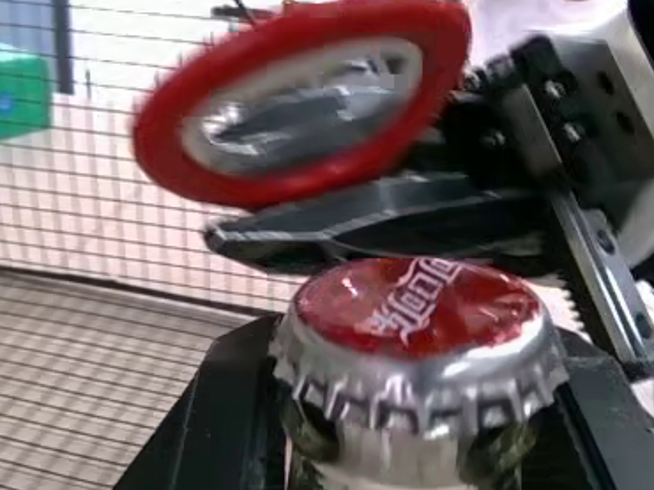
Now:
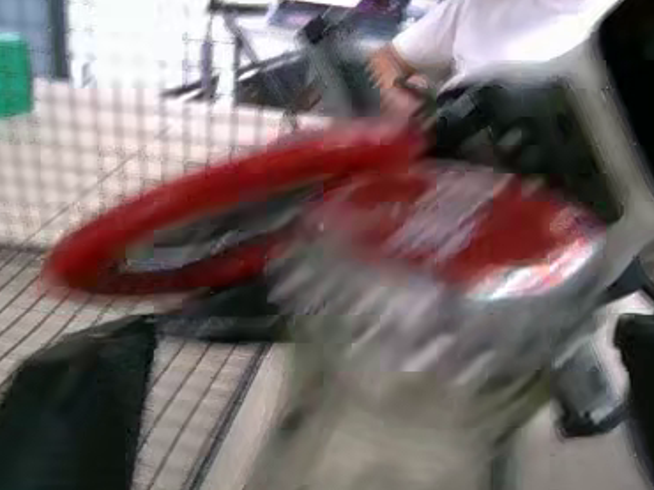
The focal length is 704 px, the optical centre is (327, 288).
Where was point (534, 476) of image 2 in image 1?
out of view
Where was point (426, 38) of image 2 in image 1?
hidden
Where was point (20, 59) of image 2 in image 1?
[37, 77]
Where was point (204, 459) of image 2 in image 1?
out of view
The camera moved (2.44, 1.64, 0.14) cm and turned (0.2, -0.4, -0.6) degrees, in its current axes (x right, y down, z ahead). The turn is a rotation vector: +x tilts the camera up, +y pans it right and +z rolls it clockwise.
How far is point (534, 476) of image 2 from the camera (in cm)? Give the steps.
Match in image 1: out of view, so can't triangulate
Depth by eye ≈ 28.2 cm
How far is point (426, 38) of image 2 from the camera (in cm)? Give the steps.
Match in image 1: hidden, so can't triangulate
Depth by eye ≈ 119.5 cm
